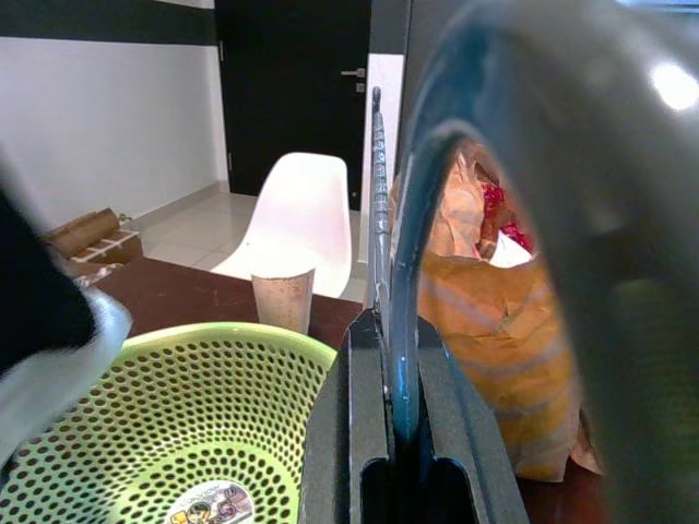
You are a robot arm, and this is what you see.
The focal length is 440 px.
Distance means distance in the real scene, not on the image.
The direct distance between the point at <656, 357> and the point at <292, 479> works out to 15.9 inches.
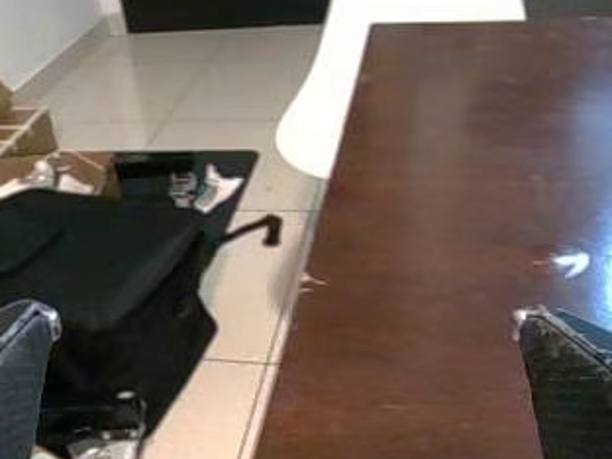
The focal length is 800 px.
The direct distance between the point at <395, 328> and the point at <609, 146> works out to 10.2 inches.
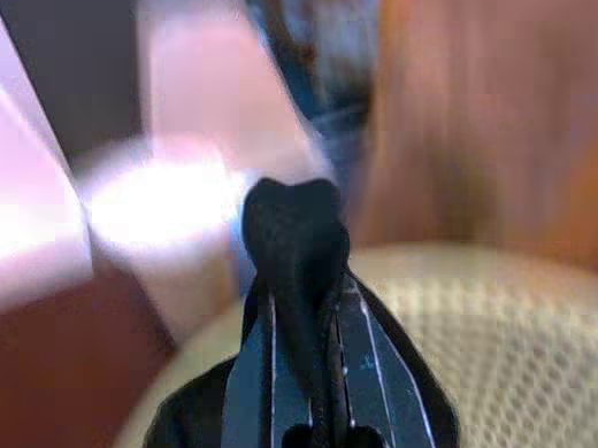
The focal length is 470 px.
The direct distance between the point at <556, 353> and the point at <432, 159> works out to 4.9 inches.
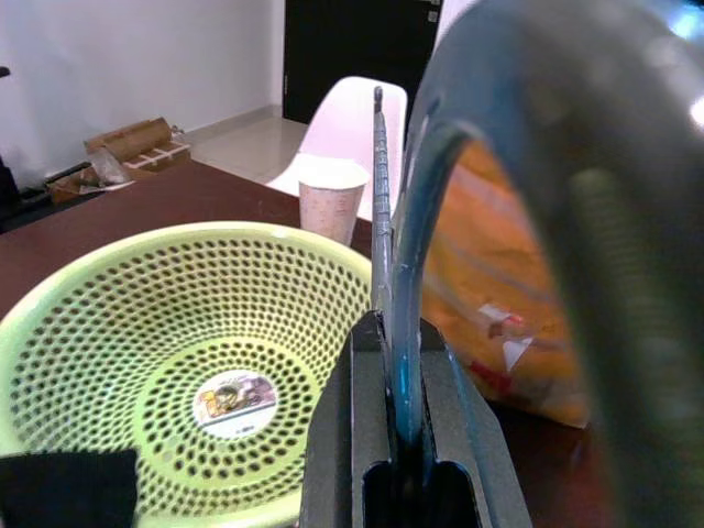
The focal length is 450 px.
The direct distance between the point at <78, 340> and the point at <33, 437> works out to 3.6 inches.
